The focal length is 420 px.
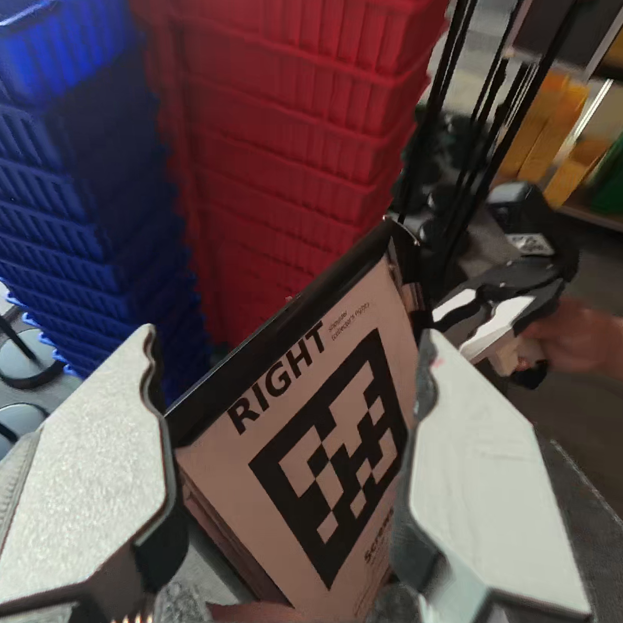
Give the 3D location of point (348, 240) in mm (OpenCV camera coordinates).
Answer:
(78, -139, 938)

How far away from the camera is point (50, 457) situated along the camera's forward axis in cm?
7.6

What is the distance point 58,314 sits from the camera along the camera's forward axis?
1033mm

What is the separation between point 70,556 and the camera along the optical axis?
58 mm

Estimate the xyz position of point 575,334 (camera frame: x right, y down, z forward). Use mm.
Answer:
(255, 28, 422)

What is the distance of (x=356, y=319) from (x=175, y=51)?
0.74 metres

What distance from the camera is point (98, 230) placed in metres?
0.75

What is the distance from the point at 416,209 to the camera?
215.4cm

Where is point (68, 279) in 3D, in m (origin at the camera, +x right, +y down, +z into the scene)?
(-0.507, -0.057, 0.873)

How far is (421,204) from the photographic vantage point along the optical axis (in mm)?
2185

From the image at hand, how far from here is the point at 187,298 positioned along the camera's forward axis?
1.16 m

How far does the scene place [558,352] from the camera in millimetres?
441

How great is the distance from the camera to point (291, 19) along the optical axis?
0.70 metres
